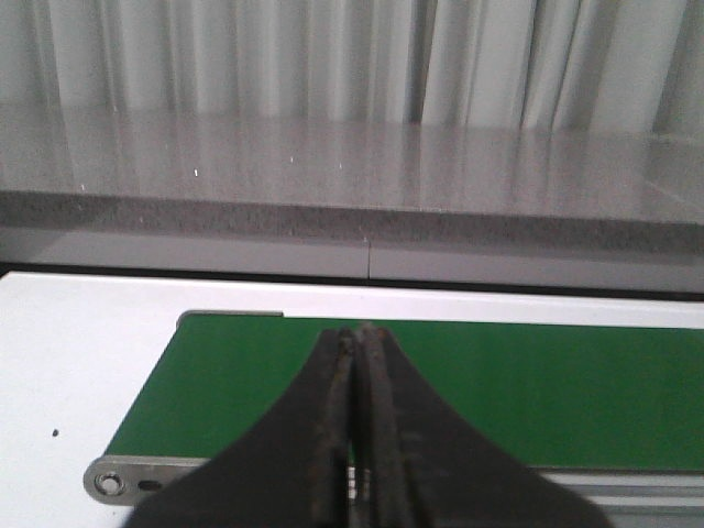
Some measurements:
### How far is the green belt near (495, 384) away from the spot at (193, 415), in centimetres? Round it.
19 centimetres.

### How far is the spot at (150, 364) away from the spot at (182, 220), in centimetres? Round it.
19 centimetres.

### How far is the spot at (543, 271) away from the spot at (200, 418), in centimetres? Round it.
44 centimetres.

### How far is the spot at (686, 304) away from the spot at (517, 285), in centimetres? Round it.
19 centimetres.

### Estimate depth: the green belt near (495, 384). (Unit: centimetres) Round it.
35 centimetres.

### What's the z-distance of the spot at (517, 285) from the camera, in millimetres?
630 millimetres.

